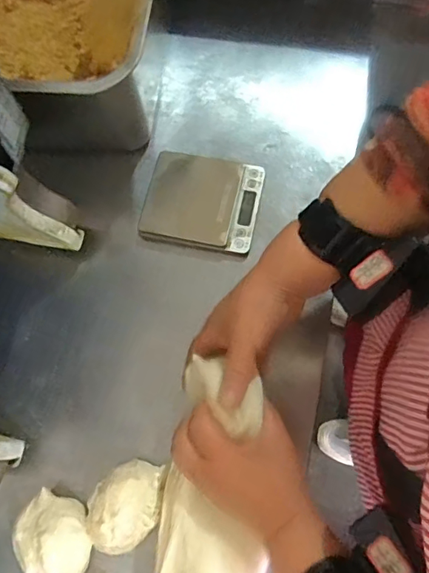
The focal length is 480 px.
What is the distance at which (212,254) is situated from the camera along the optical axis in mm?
525

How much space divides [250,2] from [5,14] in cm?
31.1

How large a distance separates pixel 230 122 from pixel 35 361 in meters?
0.358

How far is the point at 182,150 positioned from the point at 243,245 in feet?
0.466

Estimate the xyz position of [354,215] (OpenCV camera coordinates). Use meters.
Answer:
(0.102, -0.052, 0.346)

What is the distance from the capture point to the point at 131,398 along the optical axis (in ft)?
1.649

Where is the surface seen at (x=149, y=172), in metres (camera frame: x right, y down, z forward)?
(-0.077, -0.136, 0.558)

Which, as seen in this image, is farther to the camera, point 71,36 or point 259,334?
point 71,36

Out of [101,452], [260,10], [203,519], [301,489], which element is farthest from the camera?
[260,10]

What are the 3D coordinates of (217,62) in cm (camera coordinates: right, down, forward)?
(0.4, -28.4, 59.2)

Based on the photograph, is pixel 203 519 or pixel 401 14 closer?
pixel 203 519

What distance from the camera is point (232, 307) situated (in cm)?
39.6

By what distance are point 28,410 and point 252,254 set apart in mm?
288

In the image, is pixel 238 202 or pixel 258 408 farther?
pixel 238 202

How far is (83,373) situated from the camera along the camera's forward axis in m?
0.514

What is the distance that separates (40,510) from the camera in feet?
1.468

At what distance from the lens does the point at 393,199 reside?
1.080 ft

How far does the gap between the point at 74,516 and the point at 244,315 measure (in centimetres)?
25.1

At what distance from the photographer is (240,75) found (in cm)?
59.3

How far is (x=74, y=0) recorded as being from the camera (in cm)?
54.1

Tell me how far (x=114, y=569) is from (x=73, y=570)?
0.039m

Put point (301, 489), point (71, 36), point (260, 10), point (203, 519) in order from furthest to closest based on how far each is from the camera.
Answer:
1. point (260, 10)
2. point (71, 36)
3. point (203, 519)
4. point (301, 489)

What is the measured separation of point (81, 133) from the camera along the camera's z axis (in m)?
0.567
